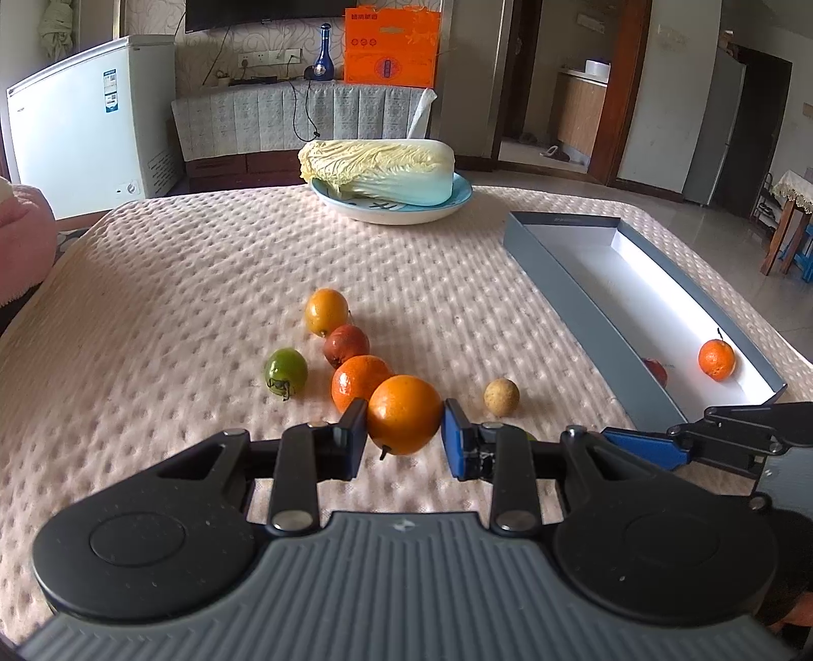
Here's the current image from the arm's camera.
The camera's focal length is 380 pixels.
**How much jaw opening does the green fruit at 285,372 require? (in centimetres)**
2.9

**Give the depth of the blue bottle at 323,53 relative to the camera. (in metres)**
1.510

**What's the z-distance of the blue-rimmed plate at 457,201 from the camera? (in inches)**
17.4

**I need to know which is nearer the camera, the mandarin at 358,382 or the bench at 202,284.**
mandarin

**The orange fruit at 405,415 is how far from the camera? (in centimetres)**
13.7

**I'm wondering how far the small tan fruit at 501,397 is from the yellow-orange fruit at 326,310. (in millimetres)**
131

